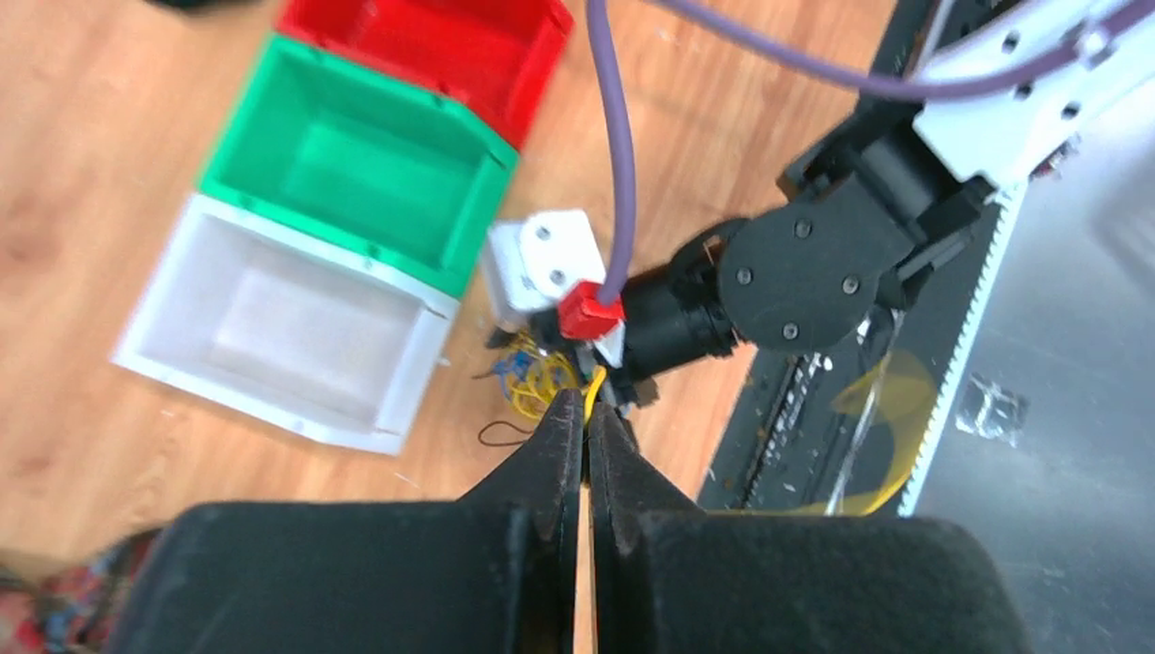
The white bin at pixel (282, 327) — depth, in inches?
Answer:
17.7
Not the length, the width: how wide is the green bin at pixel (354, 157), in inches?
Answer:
4.7
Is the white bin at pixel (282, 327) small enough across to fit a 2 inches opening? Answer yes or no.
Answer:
no
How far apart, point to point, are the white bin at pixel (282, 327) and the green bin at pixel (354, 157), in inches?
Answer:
5.7
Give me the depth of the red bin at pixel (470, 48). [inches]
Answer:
19.1
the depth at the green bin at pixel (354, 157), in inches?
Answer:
18.4
